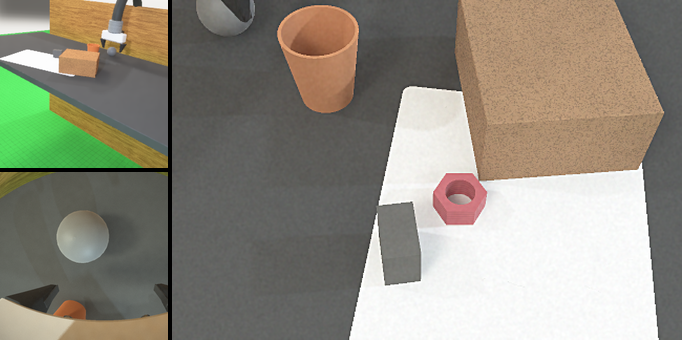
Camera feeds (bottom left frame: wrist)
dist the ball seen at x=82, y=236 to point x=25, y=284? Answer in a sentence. Going straight from the ball seen at x=82, y=236 to point x=25, y=284 covers 19 centimetres.
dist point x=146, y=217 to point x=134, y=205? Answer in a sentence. Going straight from point x=146, y=217 to point x=134, y=205 covers 2 centimetres.
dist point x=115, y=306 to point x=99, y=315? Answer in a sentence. Going straight from point x=115, y=306 to point x=99, y=315 covers 4 centimetres.
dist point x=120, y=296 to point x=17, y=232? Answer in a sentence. Going straight from point x=120, y=296 to point x=17, y=232 covers 22 centimetres.
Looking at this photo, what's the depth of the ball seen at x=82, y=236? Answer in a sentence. Looking through the camera, the ball seen at x=82, y=236 is about 8 centimetres away.
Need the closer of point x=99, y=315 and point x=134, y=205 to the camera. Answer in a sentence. In the comparison between point x=99, y=315 and point x=134, y=205, the closer to the camera is point x=134, y=205.
